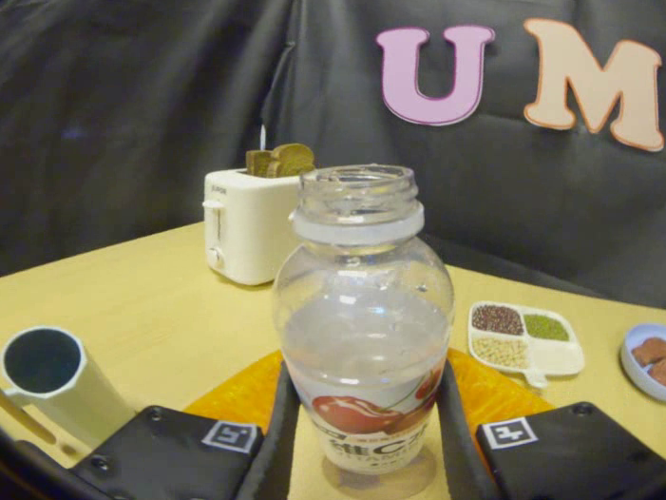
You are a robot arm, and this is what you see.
Q: Depth check: is point (174, 70) in front of point (348, 445) from the camera's point of view? Return JSON.
A: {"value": false}
Q: Find the difference in distance from the camera, point (592, 66) versus point (150, 386). Measure in centimetres. Return JSON.
A: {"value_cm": 11.6}
Q: Which of point (204, 77) and point (119, 118) is at the front, depth-wise? Return JSON.
A: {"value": "point (119, 118)"}
Q: Depth of point (399, 116) from the viewer (centimetres)? Return JSON.
A: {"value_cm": 72.9}
Q: How far does point (399, 116) sit from point (174, 70) (centimetres)? Return JSON.
A: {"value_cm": 72.7}
